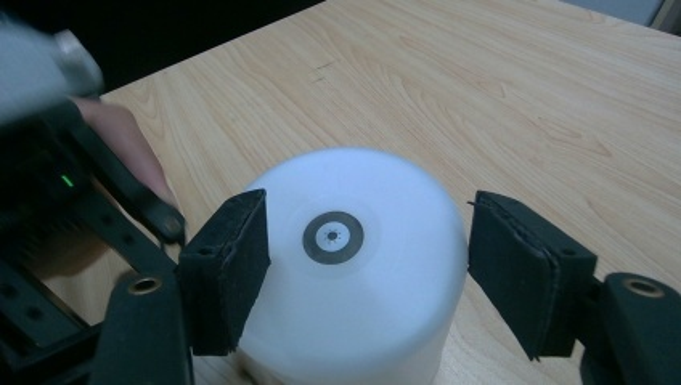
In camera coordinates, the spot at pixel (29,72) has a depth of 3.4 in.
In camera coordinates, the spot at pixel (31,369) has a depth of 4.0 in.
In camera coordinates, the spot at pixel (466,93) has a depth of 12.9 in.
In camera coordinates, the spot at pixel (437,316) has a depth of 3.7 in.
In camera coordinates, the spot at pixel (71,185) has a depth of 4.7 in.
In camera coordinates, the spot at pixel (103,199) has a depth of 4.9 in.
